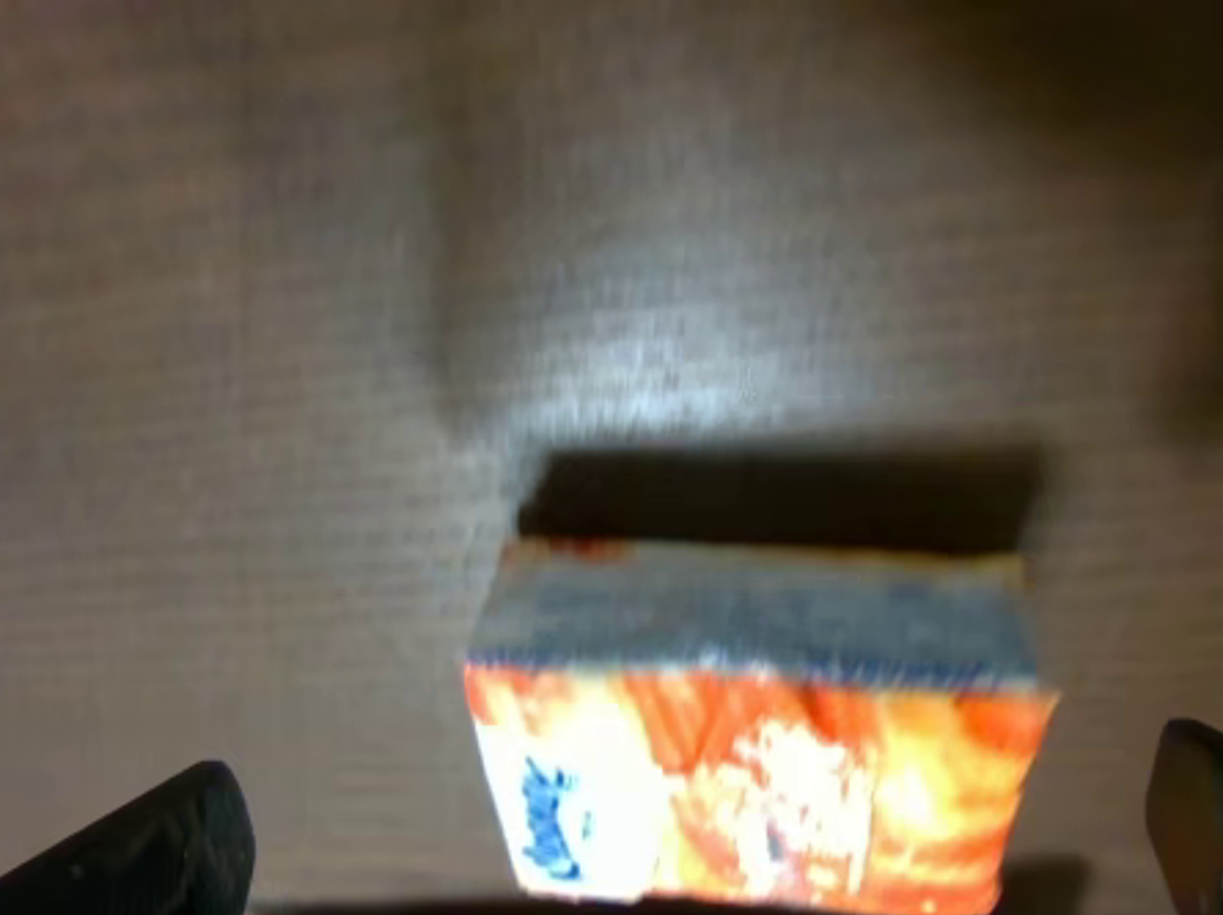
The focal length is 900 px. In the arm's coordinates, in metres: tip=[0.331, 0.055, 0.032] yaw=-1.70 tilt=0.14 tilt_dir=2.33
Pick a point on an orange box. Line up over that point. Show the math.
Orange box: at (751, 743)
Where the gripper would land: (687, 710)
Error right in the image ≈ 0.008 m
Error up in the image ≈ -0.004 m
Image right, in the arm's axes = (cos(yaw), sin(yaw)) = (cos(-1.70), sin(-1.70)) = (-0.129, -0.992)
Image up, in the arm's axes = (-sin(yaw), cos(yaw)) = (0.992, -0.129)
Move = error right * image right + error up * image up = 0.008 * (-0.129, -0.992) + (-0.004) * (0.992, -0.129) = (-0.005, -0.007) m
Goal = tip + move = (0.331, 0.055) + (-0.005, -0.007) = (0.326, 0.048) m
Length of the move = sqrt((-0.005)^2 + (-0.007)^2) = 0.009 m
Lined up already (within 0.02 m)? 0.009 < 0.02, so yes
